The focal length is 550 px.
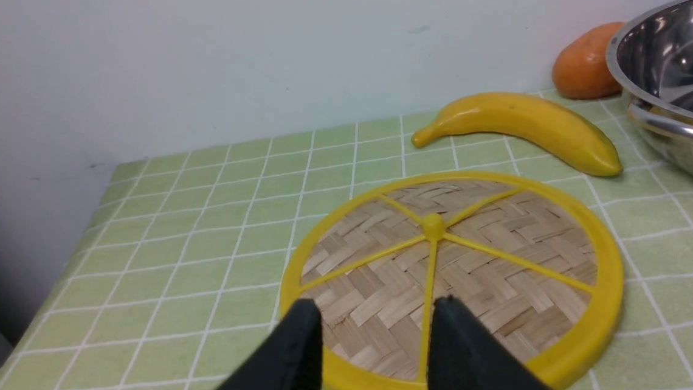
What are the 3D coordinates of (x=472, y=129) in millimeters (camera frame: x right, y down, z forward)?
(114, -60, 494)

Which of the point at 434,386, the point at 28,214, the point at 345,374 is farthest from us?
the point at 28,214

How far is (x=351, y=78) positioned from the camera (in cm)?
54.9

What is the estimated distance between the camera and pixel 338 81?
55.2cm

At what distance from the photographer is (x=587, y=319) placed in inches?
11.42

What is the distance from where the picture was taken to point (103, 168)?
617mm

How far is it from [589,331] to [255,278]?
22.8 centimetres

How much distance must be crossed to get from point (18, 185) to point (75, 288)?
0.265 m

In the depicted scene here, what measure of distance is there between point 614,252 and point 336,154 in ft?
0.897

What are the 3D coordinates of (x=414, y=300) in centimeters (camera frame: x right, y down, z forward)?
(3.9, 6.1, 31.5)

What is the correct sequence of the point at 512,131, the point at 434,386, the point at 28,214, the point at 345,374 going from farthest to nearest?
the point at 28,214 > the point at 512,131 > the point at 345,374 > the point at 434,386

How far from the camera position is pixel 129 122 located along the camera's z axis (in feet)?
1.917

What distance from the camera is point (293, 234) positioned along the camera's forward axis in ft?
1.428

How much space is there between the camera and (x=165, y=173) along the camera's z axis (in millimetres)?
564

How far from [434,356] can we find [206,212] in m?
0.406

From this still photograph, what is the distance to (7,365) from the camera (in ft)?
1.249

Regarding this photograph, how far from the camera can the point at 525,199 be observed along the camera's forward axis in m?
0.375

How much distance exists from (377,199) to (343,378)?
0.520 ft

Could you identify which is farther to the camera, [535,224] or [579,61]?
[579,61]

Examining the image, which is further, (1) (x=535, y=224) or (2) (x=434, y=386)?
(1) (x=535, y=224)

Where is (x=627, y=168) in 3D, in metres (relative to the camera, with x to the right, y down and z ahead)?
(0.215, -0.020, 0.415)

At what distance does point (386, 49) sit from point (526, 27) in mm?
133
